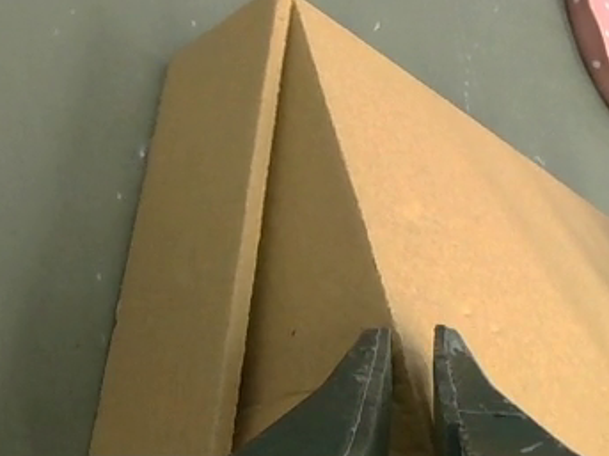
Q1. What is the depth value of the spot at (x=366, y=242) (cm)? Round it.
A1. It's about 16 centimetres away.

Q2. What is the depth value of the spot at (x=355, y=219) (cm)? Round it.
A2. It's about 16 centimetres away.

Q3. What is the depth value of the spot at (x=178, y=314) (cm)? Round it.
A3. It's about 19 centimetres away.

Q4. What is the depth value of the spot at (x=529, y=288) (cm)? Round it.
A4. It's about 21 centimetres away.

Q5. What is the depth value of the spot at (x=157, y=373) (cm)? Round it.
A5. It's about 19 centimetres away.

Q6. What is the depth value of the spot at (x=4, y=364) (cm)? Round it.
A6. It's about 20 centimetres away.

